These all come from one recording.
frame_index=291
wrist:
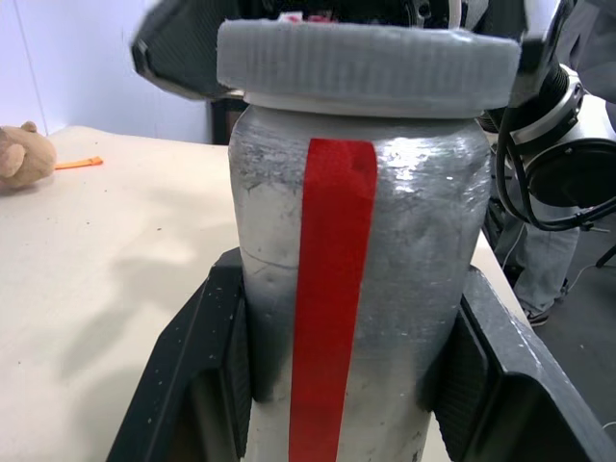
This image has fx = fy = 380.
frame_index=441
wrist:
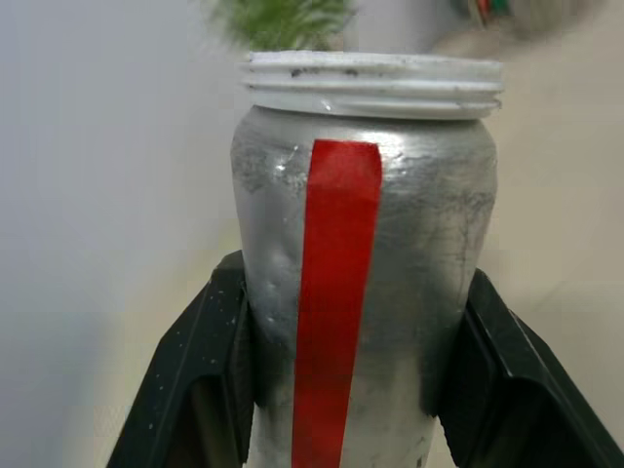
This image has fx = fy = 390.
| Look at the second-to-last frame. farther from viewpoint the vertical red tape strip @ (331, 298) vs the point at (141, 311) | the point at (141, 311) |
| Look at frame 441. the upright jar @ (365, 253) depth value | 5.7 centimetres |
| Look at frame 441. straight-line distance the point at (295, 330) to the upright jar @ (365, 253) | 1.8 centimetres |
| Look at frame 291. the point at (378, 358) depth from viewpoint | 6.3 centimetres |
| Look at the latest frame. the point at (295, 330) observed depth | 6.3 centimetres |
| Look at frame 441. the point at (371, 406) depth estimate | 6.7 centimetres |
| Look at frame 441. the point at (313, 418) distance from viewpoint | 6.9 centimetres |
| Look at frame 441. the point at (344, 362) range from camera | 6.3 centimetres |
